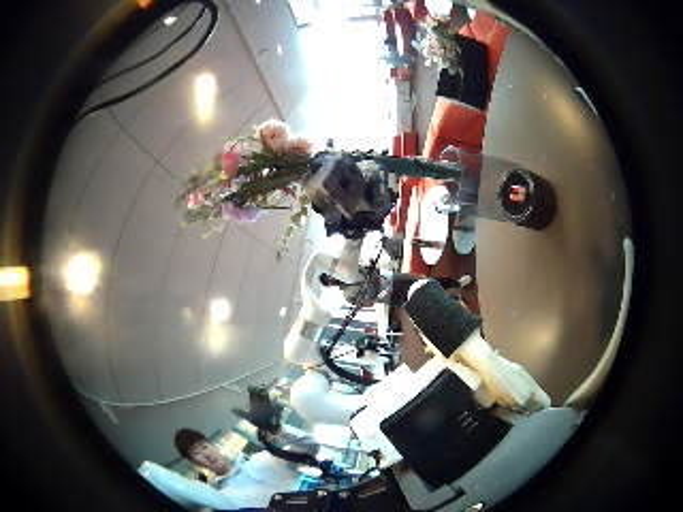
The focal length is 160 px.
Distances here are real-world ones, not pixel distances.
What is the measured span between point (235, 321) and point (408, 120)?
6.12 m

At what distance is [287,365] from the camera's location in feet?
11.10

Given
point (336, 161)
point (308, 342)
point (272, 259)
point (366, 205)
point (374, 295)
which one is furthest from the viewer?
point (272, 259)

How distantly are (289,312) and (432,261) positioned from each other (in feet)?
10.44

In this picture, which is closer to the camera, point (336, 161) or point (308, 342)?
point (336, 161)

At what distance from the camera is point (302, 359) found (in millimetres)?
390

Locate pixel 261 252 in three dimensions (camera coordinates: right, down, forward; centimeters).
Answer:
(-125.8, 1.1, 257.8)

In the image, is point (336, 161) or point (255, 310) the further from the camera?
point (255, 310)

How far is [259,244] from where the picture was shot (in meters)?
2.51

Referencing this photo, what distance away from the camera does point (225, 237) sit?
1.82m

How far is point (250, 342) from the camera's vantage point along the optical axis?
227.5 centimetres

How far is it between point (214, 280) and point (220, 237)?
0.53 m

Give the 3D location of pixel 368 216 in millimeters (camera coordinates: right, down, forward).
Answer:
(73, -82, 363)

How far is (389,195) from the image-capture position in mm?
253

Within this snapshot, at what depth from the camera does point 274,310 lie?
2.98 metres

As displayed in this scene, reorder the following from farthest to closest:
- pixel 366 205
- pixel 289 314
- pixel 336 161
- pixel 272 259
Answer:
pixel 289 314 > pixel 272 259 > pixel 366 205 > pixel 336 161

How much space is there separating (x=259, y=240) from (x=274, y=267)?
0.68 m

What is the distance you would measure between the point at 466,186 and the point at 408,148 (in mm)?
4456

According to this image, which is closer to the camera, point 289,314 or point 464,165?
point 464,165

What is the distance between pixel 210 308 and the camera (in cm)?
156.8

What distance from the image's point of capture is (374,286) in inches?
62.46

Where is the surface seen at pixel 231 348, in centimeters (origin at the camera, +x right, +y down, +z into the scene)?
(-150.5, 139.3, 184.4)

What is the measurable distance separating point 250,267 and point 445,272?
294.6cm
